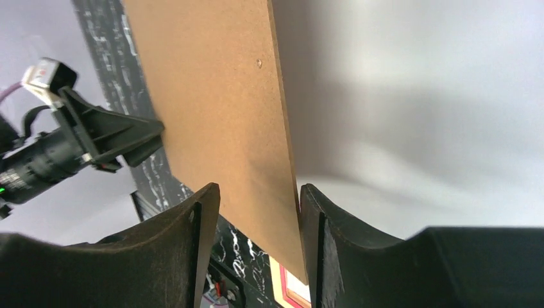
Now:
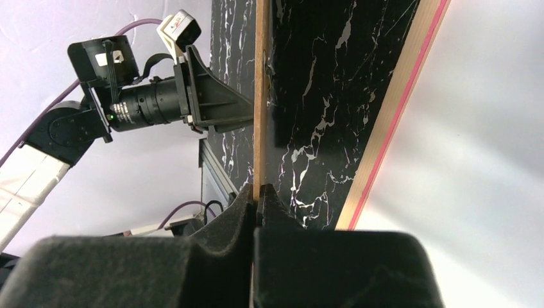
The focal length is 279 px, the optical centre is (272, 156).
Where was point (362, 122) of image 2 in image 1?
hidden
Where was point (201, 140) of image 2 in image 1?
[133, 195]
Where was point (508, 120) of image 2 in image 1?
[344, 42]
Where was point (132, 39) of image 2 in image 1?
[8, 109]
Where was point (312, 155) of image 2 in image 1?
hidden
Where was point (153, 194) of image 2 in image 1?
hidden
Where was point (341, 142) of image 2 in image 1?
hidden
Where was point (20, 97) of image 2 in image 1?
out of view
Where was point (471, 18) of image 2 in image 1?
out of view
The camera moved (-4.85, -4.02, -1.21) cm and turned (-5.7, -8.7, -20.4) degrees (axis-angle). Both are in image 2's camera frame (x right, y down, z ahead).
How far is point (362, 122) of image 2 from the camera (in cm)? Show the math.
Match in image 1: hidden, so can't triangulate
Depth ≈ 26.5 cm
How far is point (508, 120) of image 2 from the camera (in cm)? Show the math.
Match in image 1: (344, 42)
Lens distortion: small
Corrected for the turn = (344, 42) rotated by (5.7, 8.7, 20.4) degrees = (440, 44)
Parallax in y = 44 − 120 = -76 px
Pixels from centre = 44 − 156 = -112 px
Depth = (focal length × move down − pixels from centre × move ahead) / parallax = (279 × (-4.02) − (-112) × (-1.21)) / (-76) = (-1121.58 − 135.52) / (-76) = -1257.1 / (-76) = 16.5 cm
